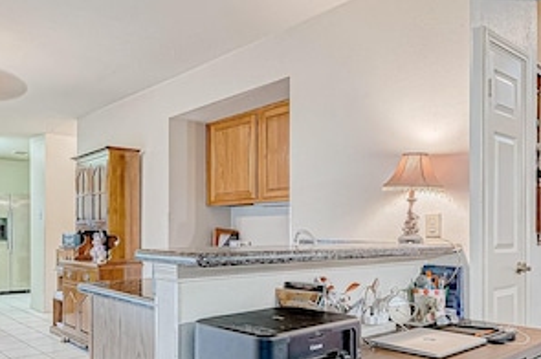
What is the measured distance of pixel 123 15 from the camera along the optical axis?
334 centimetres

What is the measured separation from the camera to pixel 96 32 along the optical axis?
355 centimetres

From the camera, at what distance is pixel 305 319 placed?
4.99ft

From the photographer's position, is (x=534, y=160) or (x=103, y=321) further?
(x=534, y=160)

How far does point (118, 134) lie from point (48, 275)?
243 centimetres

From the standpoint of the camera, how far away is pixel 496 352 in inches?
74.4

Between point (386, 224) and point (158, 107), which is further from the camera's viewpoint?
point (158, 107)

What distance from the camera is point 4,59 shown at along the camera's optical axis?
3.87m

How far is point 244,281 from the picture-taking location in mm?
1650

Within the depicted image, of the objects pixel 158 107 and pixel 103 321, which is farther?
pixel 158 107

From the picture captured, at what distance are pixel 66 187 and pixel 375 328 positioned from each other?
18.4 ft

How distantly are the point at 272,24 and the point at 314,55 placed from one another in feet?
1.29

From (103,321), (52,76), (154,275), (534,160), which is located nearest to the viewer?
(154,275)

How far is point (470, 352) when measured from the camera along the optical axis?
1872mm

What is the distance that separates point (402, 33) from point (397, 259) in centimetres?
143

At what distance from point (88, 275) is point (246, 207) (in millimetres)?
1762

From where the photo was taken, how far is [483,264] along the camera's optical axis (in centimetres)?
281

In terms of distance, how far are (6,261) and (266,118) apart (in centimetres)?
652

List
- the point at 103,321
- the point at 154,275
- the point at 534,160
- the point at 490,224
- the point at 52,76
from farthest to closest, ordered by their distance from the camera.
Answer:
1. the point at 52,76
2. the point at 534,160
3. the point at 490,224
4. the point at 103,321
5. the point at 154,275

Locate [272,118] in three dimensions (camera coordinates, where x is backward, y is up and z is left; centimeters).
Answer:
(-448, 53, 3)

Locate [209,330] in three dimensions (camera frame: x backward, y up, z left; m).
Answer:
(-1.40, -0.45, 0.19)

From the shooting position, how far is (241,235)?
5084 millimetres

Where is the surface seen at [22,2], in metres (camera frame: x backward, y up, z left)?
(-3.00, 1.14, 1.60)
